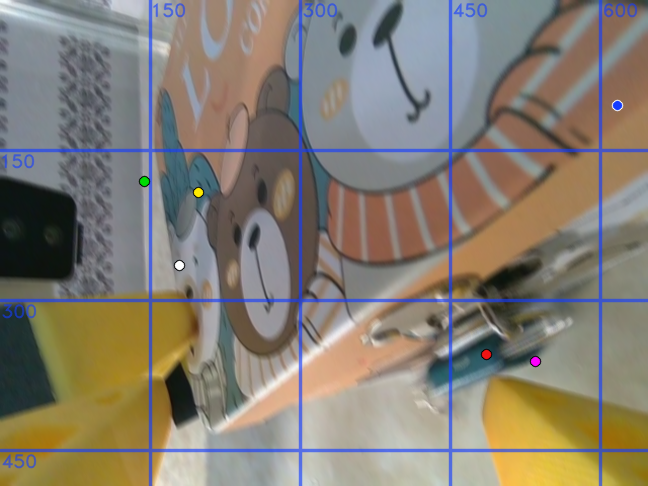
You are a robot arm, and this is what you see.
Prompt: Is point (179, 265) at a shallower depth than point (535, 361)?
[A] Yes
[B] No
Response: [B] No

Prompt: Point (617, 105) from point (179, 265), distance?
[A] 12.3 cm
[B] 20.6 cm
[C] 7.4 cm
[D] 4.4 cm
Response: [A] 12.3 cm

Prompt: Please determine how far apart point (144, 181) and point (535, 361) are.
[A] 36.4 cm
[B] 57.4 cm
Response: [B] 57.4 cm

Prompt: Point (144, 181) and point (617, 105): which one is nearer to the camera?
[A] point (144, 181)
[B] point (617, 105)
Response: [B] point (617, 105)

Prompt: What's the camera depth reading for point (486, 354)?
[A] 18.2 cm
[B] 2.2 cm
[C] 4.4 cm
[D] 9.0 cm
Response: [D] 9.0 cm

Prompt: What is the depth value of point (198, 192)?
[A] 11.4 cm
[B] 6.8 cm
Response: [A] 11.4 cm

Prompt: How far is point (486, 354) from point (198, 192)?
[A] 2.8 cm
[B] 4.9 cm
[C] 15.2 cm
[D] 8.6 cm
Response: [D] 8.6 cm

